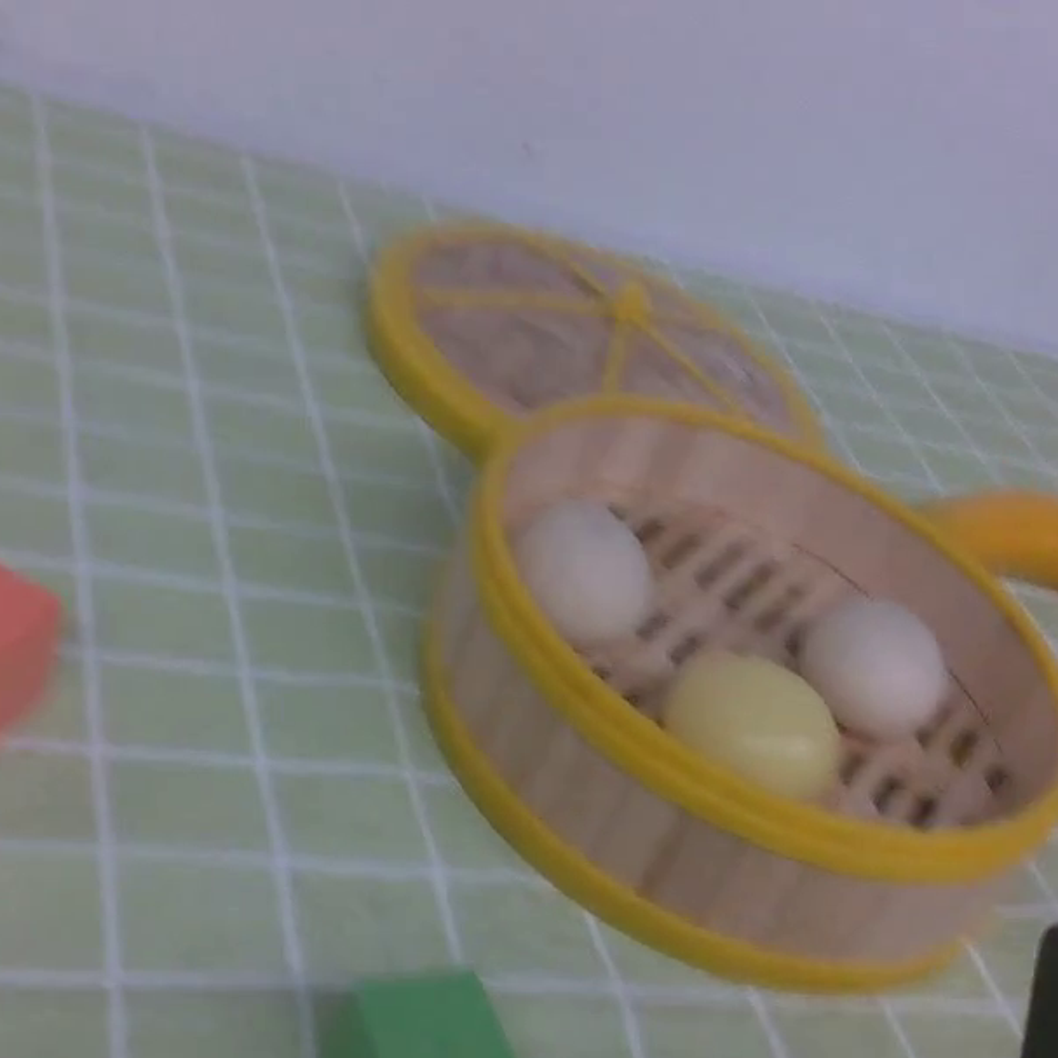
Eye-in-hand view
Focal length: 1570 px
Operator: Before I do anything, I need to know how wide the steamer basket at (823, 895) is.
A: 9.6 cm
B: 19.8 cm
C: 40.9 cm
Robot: B
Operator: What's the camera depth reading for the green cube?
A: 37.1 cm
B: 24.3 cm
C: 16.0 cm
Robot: A
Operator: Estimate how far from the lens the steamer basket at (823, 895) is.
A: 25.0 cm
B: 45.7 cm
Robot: B
